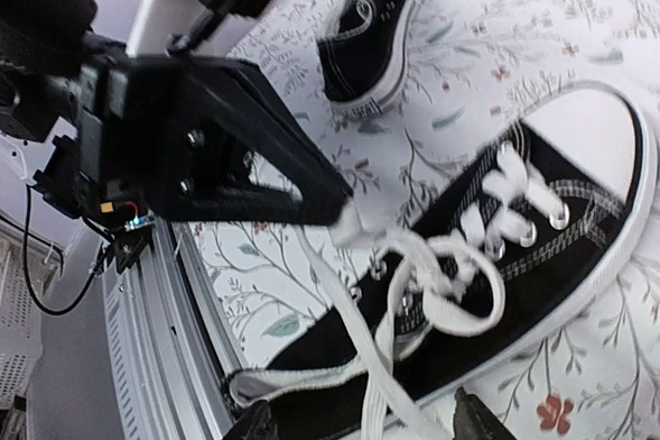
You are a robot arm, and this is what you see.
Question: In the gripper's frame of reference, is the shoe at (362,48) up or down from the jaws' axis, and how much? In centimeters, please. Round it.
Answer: Up by 9 cm.

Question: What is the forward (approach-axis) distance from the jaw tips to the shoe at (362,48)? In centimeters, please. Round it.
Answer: 23 cm.

